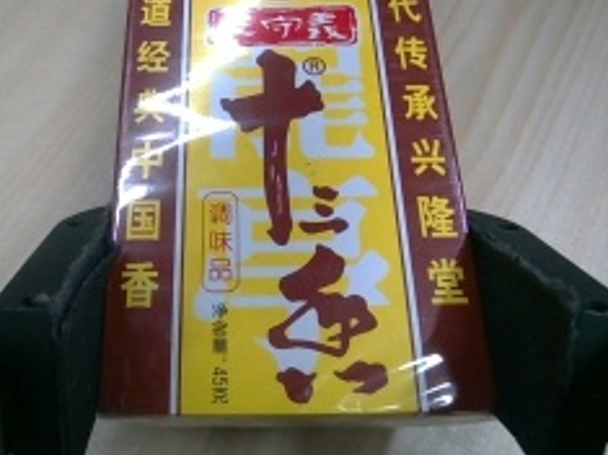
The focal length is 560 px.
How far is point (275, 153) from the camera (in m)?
0.085
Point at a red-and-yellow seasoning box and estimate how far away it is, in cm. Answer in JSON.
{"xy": [293, 303], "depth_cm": 7.7}
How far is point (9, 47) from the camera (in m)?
0.158
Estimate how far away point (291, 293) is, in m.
0.077
